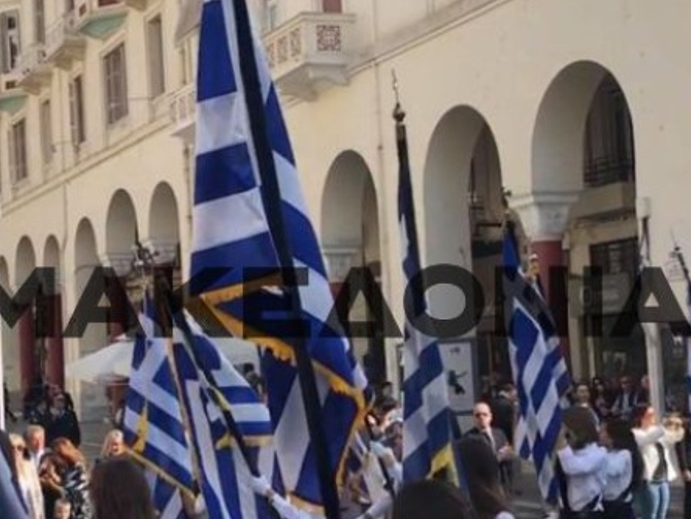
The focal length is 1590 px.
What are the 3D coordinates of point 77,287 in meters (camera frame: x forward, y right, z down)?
(41.23, -7.01, 0.73)

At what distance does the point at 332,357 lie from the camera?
221 inches

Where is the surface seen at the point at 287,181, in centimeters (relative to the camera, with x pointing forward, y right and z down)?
(572, -21, -28)

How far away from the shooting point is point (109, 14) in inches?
1458

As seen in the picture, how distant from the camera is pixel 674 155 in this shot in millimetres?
20477

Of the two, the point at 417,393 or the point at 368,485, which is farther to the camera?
the point at 368,485

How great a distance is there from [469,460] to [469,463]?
1cm

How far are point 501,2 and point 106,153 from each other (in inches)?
683

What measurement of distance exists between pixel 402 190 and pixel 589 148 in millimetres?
21085

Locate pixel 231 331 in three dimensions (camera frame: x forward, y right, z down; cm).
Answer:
(558, -40, 25)

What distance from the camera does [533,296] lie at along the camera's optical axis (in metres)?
12.6

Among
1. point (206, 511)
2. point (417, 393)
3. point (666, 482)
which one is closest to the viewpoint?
point (417, 393)

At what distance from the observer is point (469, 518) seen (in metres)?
4.18

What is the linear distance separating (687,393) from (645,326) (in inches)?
41.0

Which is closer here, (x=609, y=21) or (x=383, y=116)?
(x=609, y=21)

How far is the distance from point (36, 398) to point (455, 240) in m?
7.60

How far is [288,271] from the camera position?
544cm

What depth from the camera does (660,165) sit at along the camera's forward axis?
20.8 metres

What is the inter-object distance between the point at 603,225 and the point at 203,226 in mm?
23262

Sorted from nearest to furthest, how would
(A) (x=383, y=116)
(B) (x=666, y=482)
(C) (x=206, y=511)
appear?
(C) (x=206, y=511) → (B) (x=666, y=482) → (A) (x=383, y=116)

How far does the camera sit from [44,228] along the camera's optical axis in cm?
4429

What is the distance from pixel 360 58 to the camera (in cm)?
2710

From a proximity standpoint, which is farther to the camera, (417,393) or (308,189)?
(308,189)
